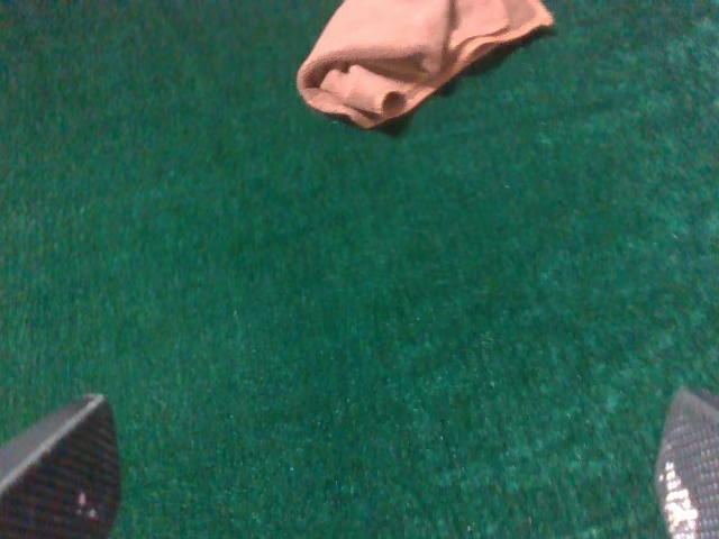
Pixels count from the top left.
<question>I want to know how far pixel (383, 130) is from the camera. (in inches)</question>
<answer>18.6</answer>
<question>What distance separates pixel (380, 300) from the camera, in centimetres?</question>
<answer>41.5</answer>
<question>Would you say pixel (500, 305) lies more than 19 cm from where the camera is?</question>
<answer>Yes</answer>
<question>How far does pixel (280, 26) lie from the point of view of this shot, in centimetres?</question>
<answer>52.1</answer>
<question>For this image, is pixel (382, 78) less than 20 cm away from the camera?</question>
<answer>No</answer>
